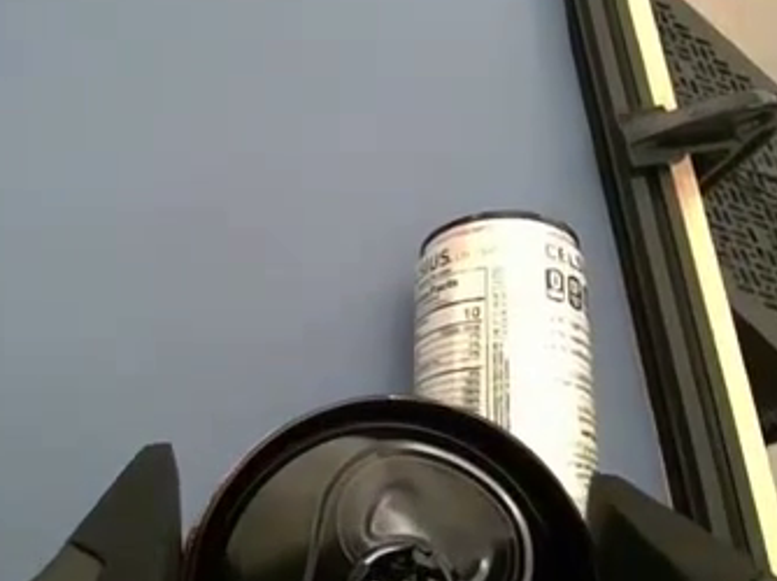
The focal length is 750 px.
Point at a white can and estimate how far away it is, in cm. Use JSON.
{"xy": [501, 314], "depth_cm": 23.1}
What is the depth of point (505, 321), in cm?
23.0
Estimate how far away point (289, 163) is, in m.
0.28
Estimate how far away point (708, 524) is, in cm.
24.5
